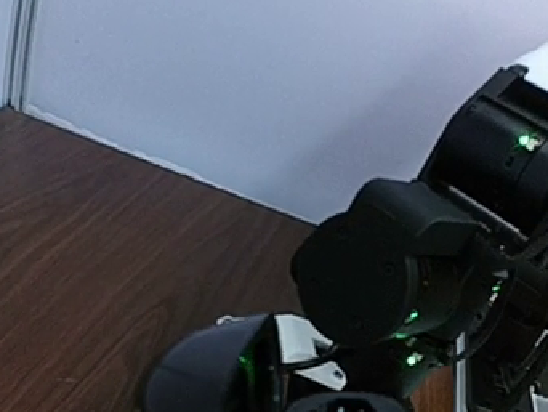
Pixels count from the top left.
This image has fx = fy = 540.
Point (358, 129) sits 68.4 cm from the camera.
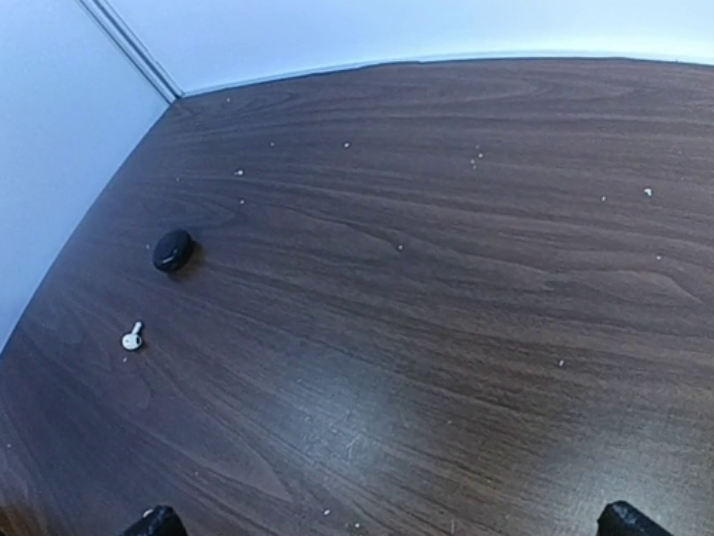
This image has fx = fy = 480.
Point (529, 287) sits 28.7 cm from the camera.
